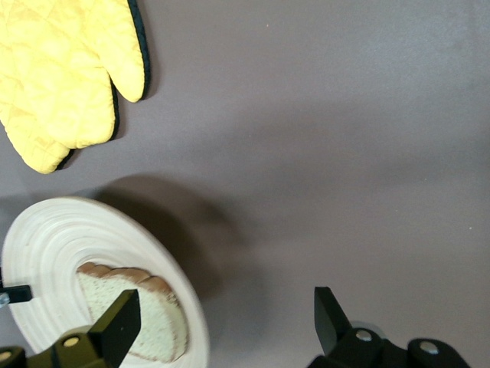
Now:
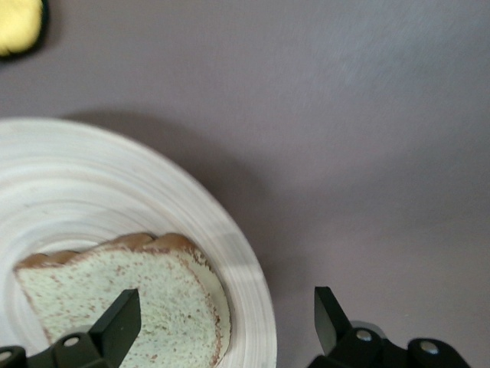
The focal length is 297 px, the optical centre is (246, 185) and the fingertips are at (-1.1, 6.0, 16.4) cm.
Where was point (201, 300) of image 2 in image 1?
[167, 323]
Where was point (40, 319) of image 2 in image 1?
[87, 301]
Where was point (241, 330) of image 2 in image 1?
[192, 344]
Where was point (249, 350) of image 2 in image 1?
[194, 357]
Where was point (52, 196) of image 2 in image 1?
[98, 235]
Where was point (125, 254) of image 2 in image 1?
[131, 284]
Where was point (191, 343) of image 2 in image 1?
[161, 344]
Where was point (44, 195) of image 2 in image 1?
[93, 234]
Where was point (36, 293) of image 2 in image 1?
[86, 287]
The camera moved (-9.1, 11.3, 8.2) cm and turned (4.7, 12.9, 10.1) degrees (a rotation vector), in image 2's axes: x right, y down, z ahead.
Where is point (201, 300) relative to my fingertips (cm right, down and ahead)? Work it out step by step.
In image 1: (167, 323)
Lens distortion: small
Corrected for the turn = (167, 323) rotated by (-4.7, -12.9, -10.1) degrees = (116, 387)
Parallax in y = 387 - 300 = 87 px
Pixels from centre = 387 - 185 = 202 px
Depth = (focal length · move down - pixels from centre · move ahead) / parallax = (297 · 11.3 - 202 · 8.2) / 87 = (3356.1 - 1656.4) / 87 = 1699.7 / 87 = 19.5 cm
Right of the camera = (x - centre x) · depth / focal length = (201 - 246) · 19.5 / 297 = -3.0 cm
Down from the camera = (y - centre y) · depth / focal length = (300 - 185) · 19.5 / 297 = 7.6 cm
From the fingertips = (right, down, depth) - fingertips = (-3.0, 7.6, 19.5) - (-1.1, 6.0, 16.4) = (-1.9, 1.6, 3.1) cm
Between the fingers? no
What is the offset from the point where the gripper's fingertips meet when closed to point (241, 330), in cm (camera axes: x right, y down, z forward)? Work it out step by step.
In image 1: (192, 344)
Lens distortion: small
Corrected for the turn = (192, 344) rotated by (-4.7, -12.9, -10.1) degrees = (150, 402)
Parallax in x = 150 - 241 = -91 px
Pixels from centre = 150 - 246 = -96 px
Depth = (focal length · move right - pixels from centre · move ahead) / parallax = (297 · (-9.1) - (-96) · 8.2) / (-91) = (-2702.7 - (-787.2)) / (-91) = -1915.5 / (-91) = 21.0 cm
Right of the camera = (x - centre x) · depth / focal length = (241 - 246) · 21.0 / 297 = -0.4 cm
Down from the camera = (y - centre y) · depth / focal length = (330 - 185) · 21.0 / 297 = 10.3 cm
From the fingertips = (right, down, depth) - fingertips = (-0.4, 10.3, 21.0) - (-1.1, 6.0, 16.4) = (0.7, 4.3, 4.6) cm
Between the fingers? no
